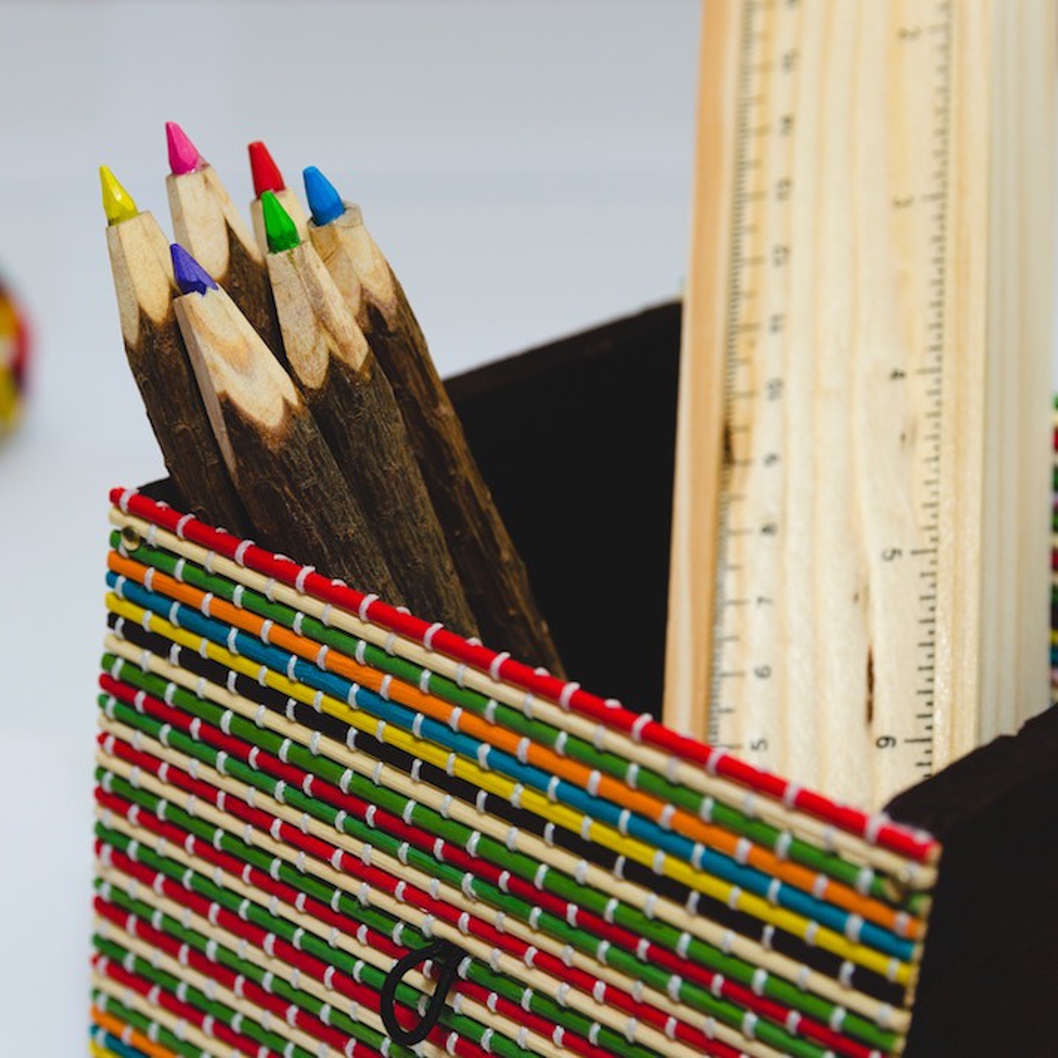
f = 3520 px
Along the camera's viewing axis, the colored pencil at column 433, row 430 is 0.483 metres out.
